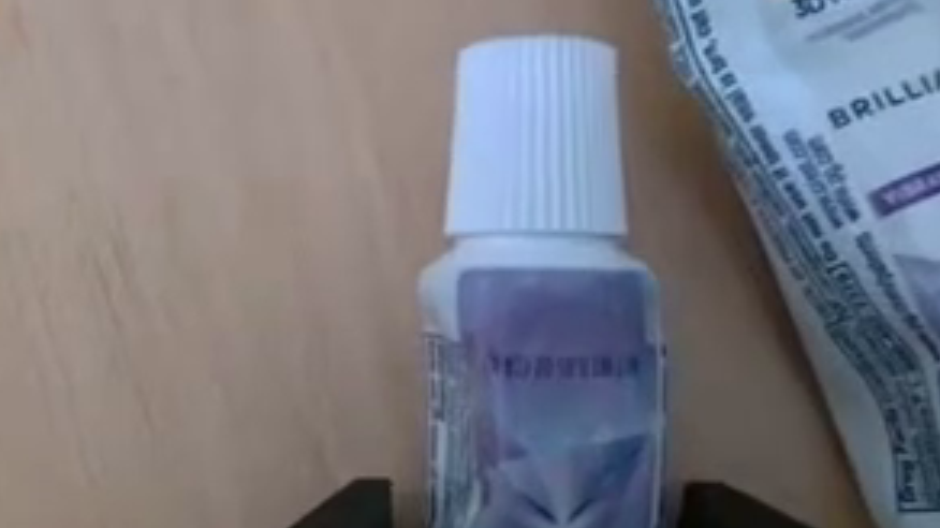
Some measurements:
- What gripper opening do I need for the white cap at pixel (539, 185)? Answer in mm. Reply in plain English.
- Measured across, the white cap at pixel (539, 185) comes to 15mm.
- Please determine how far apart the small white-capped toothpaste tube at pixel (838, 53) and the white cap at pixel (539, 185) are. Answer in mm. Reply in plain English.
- The estimated distance from the white cap at pixel (539, 185) to the small white-capped toothpaste tube at pixel (838, 53) is 30mm.
